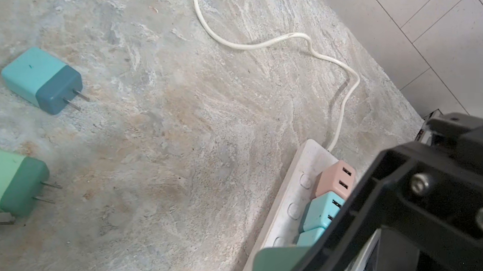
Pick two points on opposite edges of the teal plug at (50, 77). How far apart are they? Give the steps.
Actual span ~ 4.5 cm
Opposite edges: (33, 104), (61, 61)
Span in the image = sqrt((61 - 33)**2 + (104 - 61)**2) = 51 px
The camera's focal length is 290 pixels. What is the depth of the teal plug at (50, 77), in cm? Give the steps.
Distance from the camera = focal length * actual span / span in the image = 290 * 4.5 / 51 = 25.6 cm
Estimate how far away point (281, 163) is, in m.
0.383
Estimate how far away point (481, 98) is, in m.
0.575
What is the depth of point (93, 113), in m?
0.295
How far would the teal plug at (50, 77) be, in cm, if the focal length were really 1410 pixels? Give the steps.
Distance from the camera = focal length * actual span / span in the image = 1410 * 4.5 / 51 = 124.4 cm
